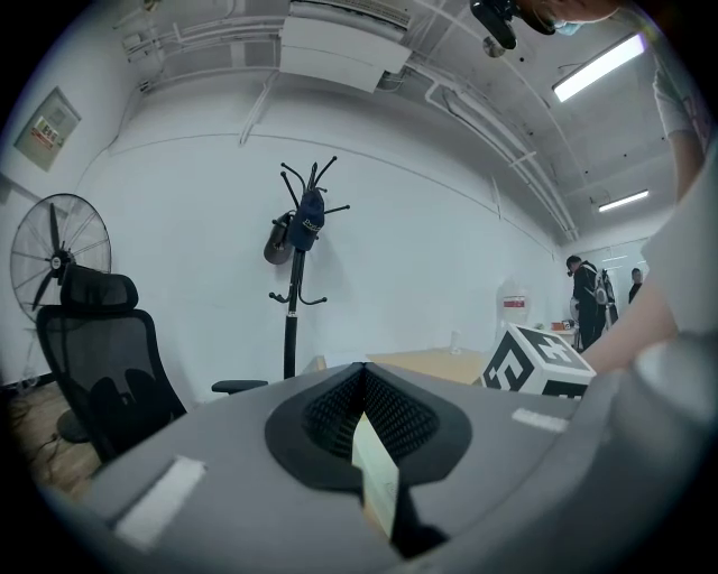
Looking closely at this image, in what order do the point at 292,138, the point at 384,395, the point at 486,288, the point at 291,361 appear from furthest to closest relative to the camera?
1. the point at 486,288
2. the point at 292,138
3. the point at 291,361
4. the point at 384,395

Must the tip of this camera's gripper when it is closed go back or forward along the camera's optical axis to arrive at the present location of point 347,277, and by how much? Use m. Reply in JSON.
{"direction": "forward", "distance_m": 0.821}

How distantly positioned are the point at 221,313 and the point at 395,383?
95.4 cm

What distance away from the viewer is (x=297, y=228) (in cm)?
63.3

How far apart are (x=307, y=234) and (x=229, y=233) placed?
1.625ft

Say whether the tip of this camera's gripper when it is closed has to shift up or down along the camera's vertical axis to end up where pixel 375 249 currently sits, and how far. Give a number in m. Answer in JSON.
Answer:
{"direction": "up", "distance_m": 0.253}

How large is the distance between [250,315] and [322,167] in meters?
0.98

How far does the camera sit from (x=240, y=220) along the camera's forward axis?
0.77m

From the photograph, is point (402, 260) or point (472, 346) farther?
point (472, 346)

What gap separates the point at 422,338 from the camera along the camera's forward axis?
1041mm

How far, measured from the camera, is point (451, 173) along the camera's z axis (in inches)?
54.40

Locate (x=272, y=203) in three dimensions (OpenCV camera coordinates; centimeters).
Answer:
(-50.2, -44.6, 83.7)

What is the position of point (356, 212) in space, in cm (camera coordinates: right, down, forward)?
(-3.2, -43.2, 99.5)

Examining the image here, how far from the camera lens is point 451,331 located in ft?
3.70

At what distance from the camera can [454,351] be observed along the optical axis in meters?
0.91

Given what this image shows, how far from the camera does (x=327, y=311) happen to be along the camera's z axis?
87.5 centimetres

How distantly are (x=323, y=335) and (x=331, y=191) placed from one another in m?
0.85

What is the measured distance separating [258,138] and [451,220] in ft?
5.19

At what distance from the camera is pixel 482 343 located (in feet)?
4.07

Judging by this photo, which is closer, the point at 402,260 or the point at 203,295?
the point at 203,295

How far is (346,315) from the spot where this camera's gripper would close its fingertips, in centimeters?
80.9

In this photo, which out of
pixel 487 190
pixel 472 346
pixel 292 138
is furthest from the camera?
pixel 487 190

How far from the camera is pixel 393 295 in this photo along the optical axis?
1.01 m

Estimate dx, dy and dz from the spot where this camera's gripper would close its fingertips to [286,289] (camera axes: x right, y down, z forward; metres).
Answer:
(-0.389, -0.015, 0.711)

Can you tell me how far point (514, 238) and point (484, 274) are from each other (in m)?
1.00

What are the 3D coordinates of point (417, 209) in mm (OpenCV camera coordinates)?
(417, -543, 1156)

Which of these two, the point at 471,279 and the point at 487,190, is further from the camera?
the point at 487,190
